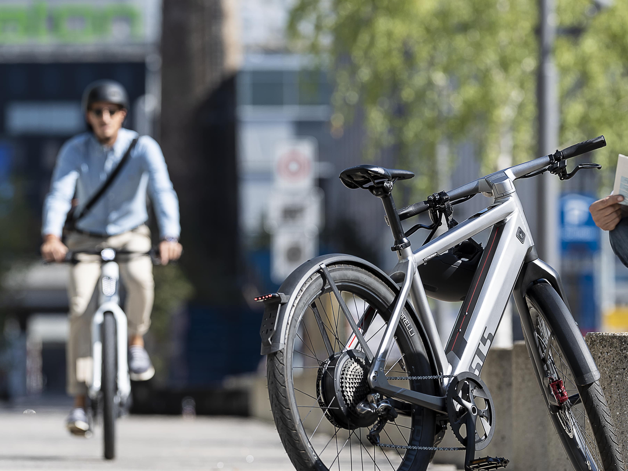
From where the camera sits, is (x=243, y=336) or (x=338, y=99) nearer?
(x=338, y=99)

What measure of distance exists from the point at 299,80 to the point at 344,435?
133 ft

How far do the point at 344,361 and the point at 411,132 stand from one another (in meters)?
38.3

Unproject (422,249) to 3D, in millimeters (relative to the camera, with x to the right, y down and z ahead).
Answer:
(360, 46, 10364)

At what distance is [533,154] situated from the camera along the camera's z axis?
1772 inches

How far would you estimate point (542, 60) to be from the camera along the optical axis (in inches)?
1277

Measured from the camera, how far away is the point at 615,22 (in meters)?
45.7

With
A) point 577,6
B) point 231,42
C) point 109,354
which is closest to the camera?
point 109,354

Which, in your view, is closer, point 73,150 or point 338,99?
point 73,150

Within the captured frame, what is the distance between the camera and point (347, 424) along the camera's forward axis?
9.76 meters

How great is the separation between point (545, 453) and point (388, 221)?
3932 millimetres

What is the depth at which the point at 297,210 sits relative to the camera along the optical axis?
33.1 m

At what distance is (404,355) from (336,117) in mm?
38795

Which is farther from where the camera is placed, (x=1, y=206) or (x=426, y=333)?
(x=1, y=206)

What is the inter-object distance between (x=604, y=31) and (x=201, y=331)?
99.0 ft

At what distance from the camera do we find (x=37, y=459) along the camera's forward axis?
18.1m

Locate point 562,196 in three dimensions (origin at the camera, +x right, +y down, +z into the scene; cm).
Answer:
(313, -49, 3935)

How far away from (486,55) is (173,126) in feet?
97.8

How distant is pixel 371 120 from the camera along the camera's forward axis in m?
48.3

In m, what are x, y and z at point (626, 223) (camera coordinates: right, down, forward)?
(1.02, -0.04, 10.21)

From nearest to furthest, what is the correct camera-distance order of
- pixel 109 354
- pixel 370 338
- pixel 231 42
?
pixel 370 338 < pixel 109 354 < pixel 231 42

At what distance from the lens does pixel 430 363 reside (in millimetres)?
10342

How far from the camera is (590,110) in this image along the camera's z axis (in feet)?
153
